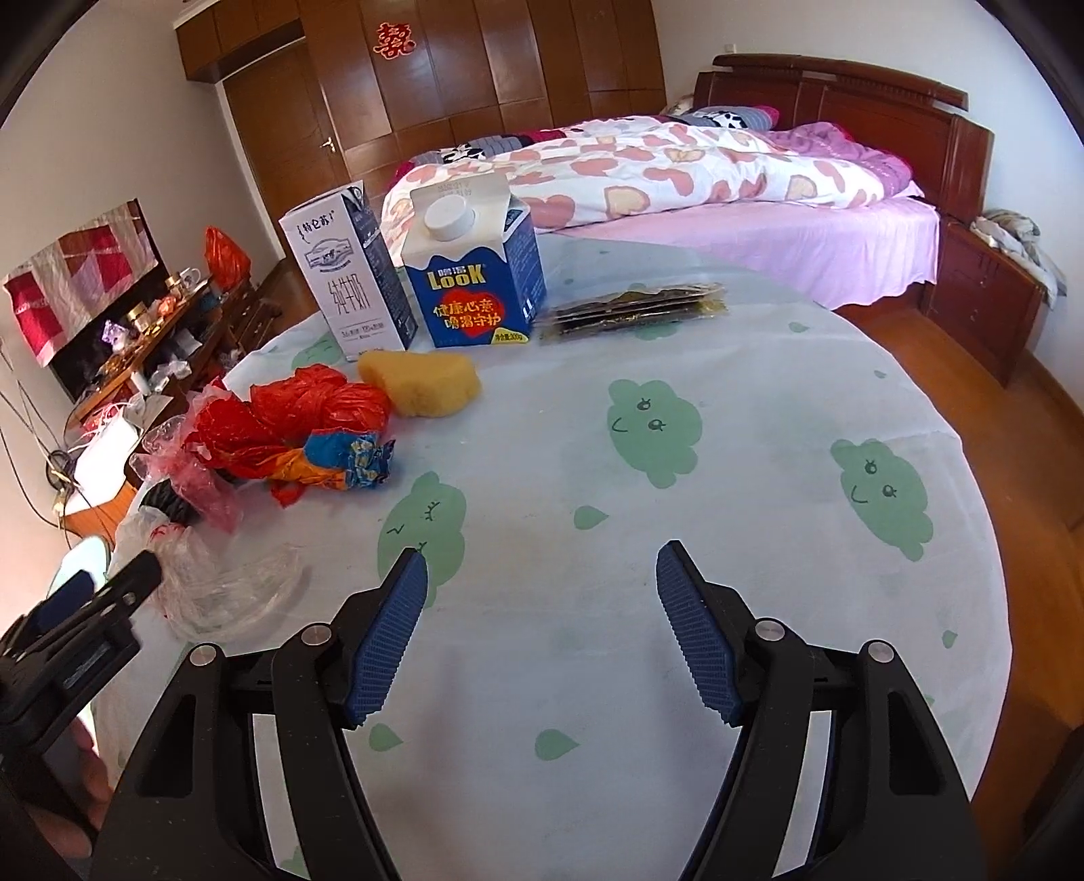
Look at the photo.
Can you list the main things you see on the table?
Two cartons, a yellow sponge, crumpled plastic bags, flat packets
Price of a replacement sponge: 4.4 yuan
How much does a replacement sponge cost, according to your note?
4.4 yuan
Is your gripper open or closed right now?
My gripper is open.
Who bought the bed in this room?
I can't tell from the photo who bought the bed.
will need to grip the yellow sponge @ (419, 379), how wide is it
Answer in centimetres. Leave out the unit.
3.6
